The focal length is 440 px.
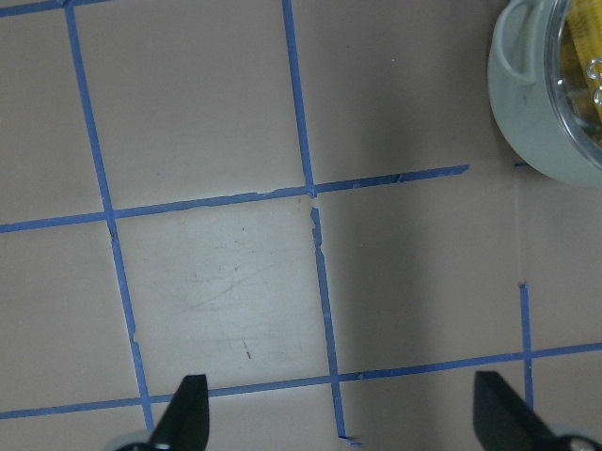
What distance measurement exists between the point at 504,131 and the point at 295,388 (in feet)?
1.260

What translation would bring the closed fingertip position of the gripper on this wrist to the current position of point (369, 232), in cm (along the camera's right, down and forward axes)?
(6.5, -5.1, 35.3)

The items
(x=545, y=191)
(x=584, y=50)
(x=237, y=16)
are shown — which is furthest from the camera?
(x=545, y=191)

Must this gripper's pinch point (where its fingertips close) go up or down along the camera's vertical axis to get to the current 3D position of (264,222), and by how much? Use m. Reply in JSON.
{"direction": "up", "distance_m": 0.063}

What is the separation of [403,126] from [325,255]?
17.2 centimetres

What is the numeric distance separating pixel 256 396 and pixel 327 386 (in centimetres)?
9.1

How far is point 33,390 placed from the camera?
546 mm

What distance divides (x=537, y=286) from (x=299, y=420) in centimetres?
33.7

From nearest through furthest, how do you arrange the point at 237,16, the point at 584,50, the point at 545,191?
the point at 584,50 → the point at 237,16 → the point at 545,191

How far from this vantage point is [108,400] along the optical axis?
548 millimetres

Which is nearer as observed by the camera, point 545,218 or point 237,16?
point 237,16

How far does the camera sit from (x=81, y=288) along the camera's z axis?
524 millimetres

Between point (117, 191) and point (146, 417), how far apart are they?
11.32 inches

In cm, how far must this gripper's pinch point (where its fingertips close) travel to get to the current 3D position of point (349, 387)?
41.3

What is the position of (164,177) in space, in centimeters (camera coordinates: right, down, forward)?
(-16.1, -5.8, 50.3)

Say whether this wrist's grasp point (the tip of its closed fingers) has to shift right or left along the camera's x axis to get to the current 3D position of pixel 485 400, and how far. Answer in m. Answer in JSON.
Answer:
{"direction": "right", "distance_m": 0.044}

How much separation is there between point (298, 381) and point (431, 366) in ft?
0.543

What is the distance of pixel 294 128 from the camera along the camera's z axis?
19.46 inches

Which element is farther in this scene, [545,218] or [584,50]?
[545,218]

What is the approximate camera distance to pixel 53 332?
533 mm

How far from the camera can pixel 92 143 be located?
49.7 centimetres

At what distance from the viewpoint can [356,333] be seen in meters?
0.534

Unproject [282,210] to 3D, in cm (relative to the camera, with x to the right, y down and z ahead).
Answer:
(-2.4, -1.9, 50.9)

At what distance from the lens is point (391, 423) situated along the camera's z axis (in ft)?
1.814

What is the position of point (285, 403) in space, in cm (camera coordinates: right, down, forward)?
(-2.3, 22.2, 54.8)

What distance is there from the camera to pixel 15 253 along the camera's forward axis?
1.696 ft

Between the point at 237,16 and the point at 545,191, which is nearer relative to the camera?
the point at 237,16
